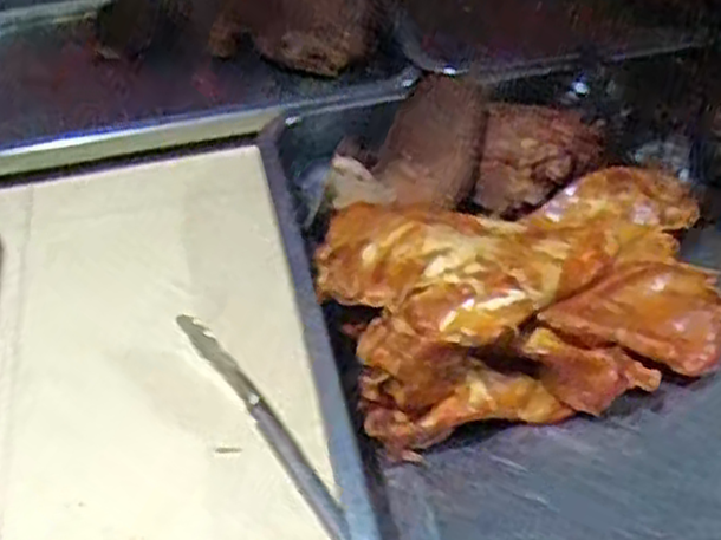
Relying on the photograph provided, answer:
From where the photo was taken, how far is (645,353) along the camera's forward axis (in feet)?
1.563

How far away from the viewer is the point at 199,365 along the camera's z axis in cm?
52.9

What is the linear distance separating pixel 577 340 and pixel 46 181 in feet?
1.272

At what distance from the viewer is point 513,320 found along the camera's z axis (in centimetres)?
44.5

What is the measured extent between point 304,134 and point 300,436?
0.650ft

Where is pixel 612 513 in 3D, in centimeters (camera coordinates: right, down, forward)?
(11.9, 11.5, 43.7)

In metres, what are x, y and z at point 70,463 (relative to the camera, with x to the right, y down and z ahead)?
(-0.157, 0.105, 0.493)

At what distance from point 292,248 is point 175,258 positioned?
4.29 inches

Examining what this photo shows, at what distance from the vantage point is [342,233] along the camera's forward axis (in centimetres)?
49.9

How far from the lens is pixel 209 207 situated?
619 mm

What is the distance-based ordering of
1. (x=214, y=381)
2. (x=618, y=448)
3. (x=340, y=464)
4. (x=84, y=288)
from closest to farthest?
(x=340, y=464), (x=618, y=448), (x=214, y=381), (x=84, y=288)

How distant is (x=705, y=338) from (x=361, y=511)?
21.9 cm

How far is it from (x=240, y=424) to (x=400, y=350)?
109mm

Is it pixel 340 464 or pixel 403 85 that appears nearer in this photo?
pixel 340 464

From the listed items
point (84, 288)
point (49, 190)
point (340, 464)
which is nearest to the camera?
point (340, 464)

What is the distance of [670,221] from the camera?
0.538m

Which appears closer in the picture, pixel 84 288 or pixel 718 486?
pixel 718 486

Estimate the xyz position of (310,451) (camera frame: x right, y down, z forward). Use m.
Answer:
(-0.026, 0.094, 0.476)

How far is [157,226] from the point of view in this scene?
613 millimetres

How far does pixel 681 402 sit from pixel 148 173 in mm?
377

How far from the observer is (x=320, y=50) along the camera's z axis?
0.705 m

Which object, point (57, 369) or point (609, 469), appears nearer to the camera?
point (609, 469)

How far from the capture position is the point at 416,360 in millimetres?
436
